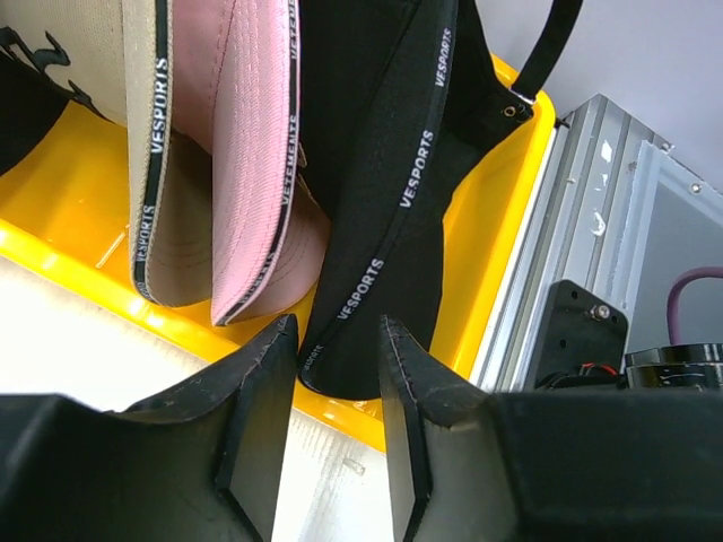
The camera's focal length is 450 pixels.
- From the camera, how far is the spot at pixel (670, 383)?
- Close to 19.3 centimetres.
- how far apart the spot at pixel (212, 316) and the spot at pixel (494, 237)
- Just about 16.3 centimetres.
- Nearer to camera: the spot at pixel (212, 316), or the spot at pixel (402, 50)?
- The spot at pixel (402, 50) is nearer the lens.
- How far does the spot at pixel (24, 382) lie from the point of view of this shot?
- That's 20.9 centimetres.
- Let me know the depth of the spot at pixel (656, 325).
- It's 36.0 centimetres away.
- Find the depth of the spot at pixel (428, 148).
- It's roughly 11.1 centimetres from the lens.
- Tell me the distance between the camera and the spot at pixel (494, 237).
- Maybe 25.2 centimetres.
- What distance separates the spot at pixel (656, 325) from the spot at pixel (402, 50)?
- Best guess: 34.9 centimetres.
